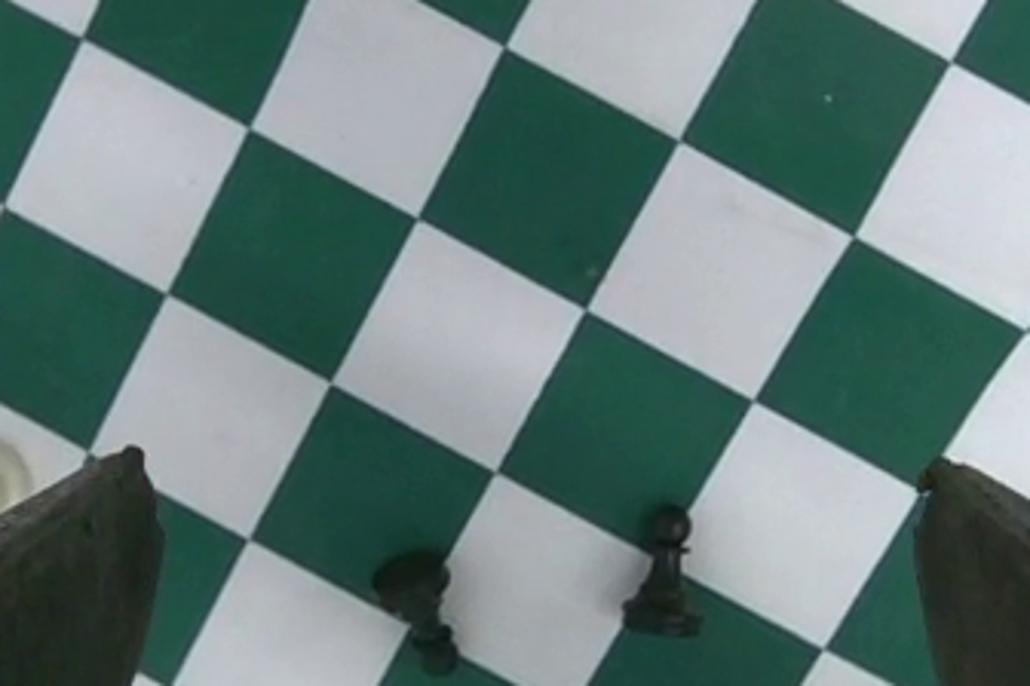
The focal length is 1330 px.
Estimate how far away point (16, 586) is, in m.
0.108
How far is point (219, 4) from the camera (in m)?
0.254
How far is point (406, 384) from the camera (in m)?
0.262
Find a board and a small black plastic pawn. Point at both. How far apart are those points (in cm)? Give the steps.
Board: at (602, 50), depth ≈ 24.9 cm
Small black plastic pawn: at (654, 610), depth ≈ 25.1 cm
Offset across the image ≈ 10.6 cm
Depth offset = 25.1 − 24.9 = 0.2 cm
Straight-line distance = √(offset across the image² + depth offset²) = √(10.6² + 0.2²) = 10.6 cm
